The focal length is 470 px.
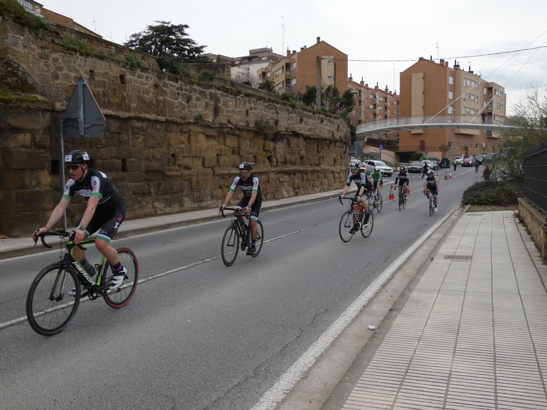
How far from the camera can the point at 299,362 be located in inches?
159

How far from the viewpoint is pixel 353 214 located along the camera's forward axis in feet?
36.1

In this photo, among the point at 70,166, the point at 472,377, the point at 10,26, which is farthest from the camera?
the point at 10,26

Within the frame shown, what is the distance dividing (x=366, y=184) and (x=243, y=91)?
8.94 metres

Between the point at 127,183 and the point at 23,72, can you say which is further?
the point at 127,183

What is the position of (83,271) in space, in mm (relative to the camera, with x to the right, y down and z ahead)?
(-1993, 691, 4934)

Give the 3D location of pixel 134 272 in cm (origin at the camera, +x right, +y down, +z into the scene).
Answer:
(-175, 85, 593)

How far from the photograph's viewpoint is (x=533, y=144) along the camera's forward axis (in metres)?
16.3

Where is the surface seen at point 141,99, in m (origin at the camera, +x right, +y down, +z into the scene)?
(-3.99, -3.20, 14.27)

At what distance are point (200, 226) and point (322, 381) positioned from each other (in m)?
10.3

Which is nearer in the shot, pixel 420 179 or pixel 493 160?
pixel 493 160

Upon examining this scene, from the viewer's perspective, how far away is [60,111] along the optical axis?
11445mm

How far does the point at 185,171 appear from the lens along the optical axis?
16.1 m

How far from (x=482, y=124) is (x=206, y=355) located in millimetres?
66214

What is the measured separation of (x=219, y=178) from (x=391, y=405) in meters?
15.2

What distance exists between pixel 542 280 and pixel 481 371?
349 centimetres

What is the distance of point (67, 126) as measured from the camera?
36.1 feet

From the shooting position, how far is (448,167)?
6525 centimetres

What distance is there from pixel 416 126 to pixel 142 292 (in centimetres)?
6518

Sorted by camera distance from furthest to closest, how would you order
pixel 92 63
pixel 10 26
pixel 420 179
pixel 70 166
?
pixel 420 179, pixel 92 63, pixel 10 26, pixel 70 166

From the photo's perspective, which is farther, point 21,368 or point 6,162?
point 6,162

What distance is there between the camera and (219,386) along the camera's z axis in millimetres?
3559

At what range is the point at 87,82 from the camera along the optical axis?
12461mm
